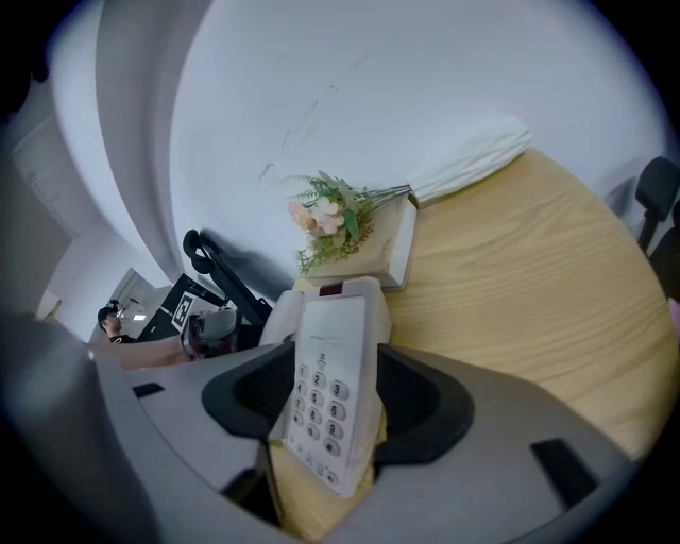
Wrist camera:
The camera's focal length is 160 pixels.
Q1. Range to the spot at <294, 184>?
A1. The distance between the camera and the spot at <294, 184> comes out to 34.5 centimeters.

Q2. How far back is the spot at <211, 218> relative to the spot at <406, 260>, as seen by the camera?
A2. The range offset of the spot at <211, 218> beyond the spot at <406, 260> is 32.2 centimeters.

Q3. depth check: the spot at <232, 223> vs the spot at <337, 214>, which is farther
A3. Of the pair the spot at <232, 223> and the spot at <337, 214>, the one farther out is the spot at <232, 223>.

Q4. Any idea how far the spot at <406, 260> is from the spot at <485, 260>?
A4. A straight line from the spot at <406, 260> to the spot at <485, 260> would be 9.5 centimeters long.

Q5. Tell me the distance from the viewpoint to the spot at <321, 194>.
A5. The distance between the camera and the spot at <321, 194> comes out to 22.4 centimeters.

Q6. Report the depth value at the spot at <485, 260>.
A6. The spot at <485, 260> lies at roughly 14.0 centimeters from the camera.

